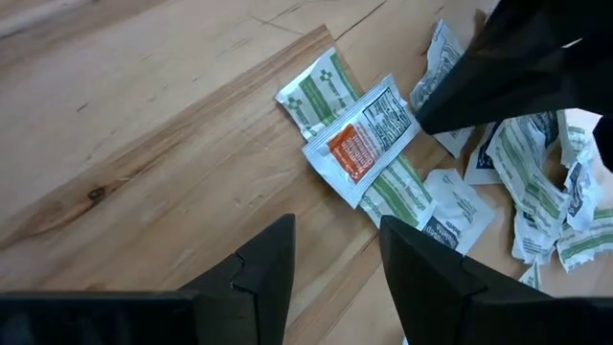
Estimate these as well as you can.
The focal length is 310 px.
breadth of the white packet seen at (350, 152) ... 1.2 inches
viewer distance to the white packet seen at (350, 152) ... 5.2 inches
